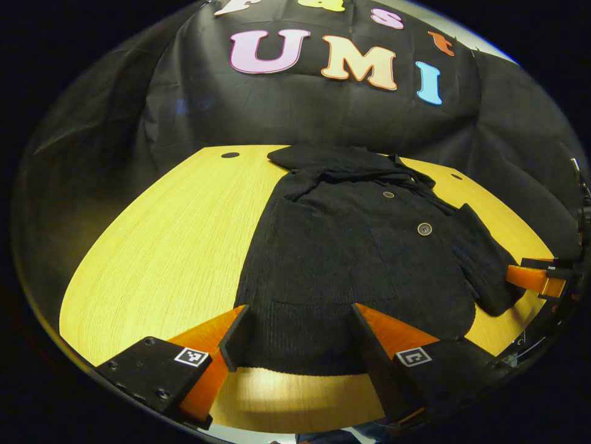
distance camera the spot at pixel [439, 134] 25.6 inches
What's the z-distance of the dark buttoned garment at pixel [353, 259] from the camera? 7.4 inches
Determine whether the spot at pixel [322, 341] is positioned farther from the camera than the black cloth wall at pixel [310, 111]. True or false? false
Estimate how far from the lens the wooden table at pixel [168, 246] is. 7.7 inches
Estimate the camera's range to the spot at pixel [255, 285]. 6.3 inches
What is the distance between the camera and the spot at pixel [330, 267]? 7.0 inches
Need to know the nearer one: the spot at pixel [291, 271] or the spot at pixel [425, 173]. the spot at pixel [291, 271]
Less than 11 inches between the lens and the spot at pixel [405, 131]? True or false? false
